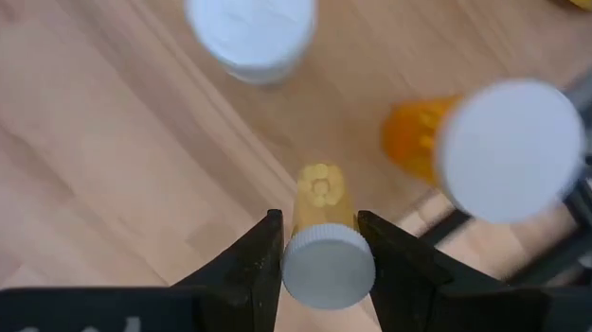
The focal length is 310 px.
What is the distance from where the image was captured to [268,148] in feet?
0.99

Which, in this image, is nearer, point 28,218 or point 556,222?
point 28,218

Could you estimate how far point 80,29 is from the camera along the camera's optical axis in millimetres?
269

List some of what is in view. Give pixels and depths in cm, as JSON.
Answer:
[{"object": "orange white-capped bottle", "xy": [511, 148], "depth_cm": 9.2}]

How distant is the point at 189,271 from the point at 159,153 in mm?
128

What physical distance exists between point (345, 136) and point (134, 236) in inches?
10.22

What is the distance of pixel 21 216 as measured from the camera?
0.30 meters

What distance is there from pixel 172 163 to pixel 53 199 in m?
0.12

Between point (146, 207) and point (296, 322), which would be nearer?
point (146, 207)

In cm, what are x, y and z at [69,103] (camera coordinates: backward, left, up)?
(-28.1, 20.8, 5.7)

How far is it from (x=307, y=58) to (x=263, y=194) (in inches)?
7.38

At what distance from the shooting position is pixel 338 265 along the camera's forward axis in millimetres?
81

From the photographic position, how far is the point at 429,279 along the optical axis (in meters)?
0.06

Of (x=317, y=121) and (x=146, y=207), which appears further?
(x=146, y=207)

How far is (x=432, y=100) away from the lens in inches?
5.50

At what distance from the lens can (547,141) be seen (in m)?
0.09

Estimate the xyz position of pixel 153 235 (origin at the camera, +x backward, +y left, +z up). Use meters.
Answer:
(-0.311, 0.144, -0.071)

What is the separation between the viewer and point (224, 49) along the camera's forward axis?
0.256 ft
